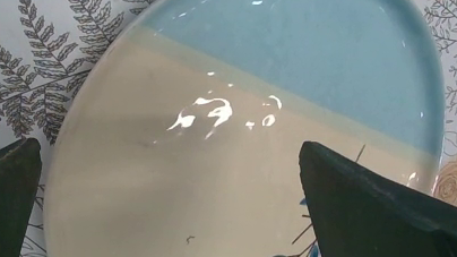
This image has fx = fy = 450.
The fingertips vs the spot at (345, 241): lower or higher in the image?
The fingertips are higher in the image.
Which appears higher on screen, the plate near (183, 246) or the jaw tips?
The jaw tips are higher in the frame.
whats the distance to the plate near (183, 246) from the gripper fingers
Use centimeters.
7.2 cm from the fingertips.
